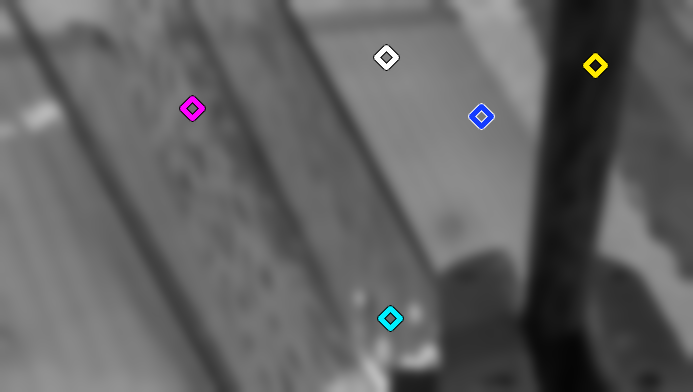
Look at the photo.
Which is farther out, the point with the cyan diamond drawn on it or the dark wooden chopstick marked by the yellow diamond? point with the cyan diamond drawn on it
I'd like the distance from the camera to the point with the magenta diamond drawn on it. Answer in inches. 12.3
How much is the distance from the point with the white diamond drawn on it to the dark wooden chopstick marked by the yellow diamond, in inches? 14.3
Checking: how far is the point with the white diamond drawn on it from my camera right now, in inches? 16.9
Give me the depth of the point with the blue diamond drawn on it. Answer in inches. 16.8
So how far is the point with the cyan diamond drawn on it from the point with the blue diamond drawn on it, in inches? 6.5
